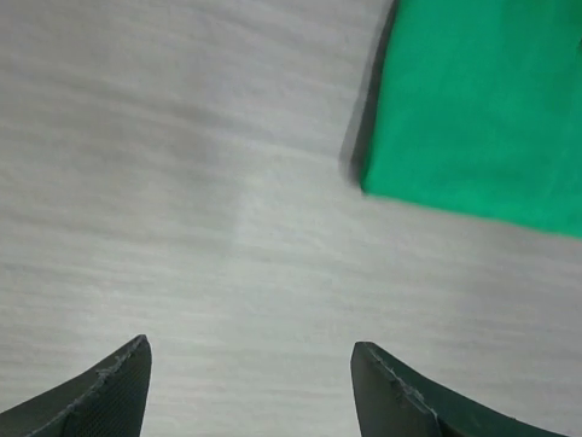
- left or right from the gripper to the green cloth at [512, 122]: right
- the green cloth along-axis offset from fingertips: 160 mm
